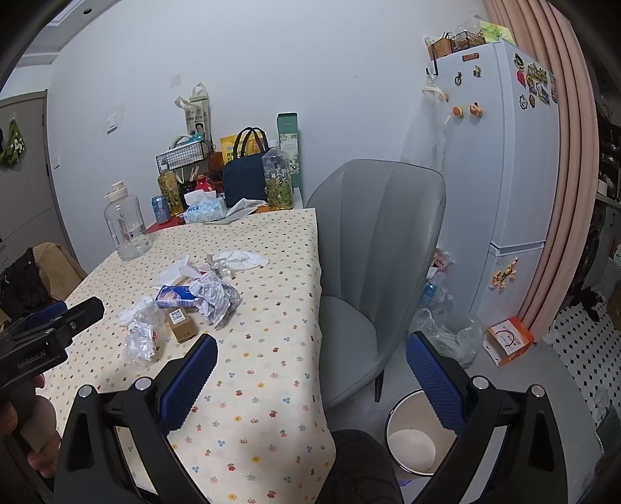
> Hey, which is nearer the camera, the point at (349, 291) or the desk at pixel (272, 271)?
the desk at pixel (272, 271)
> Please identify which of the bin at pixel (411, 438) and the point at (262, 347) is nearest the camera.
the point at (262, 347)
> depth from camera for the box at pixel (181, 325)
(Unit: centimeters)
29cm
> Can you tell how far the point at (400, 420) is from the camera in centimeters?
54cm
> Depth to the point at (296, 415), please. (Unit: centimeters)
21cm
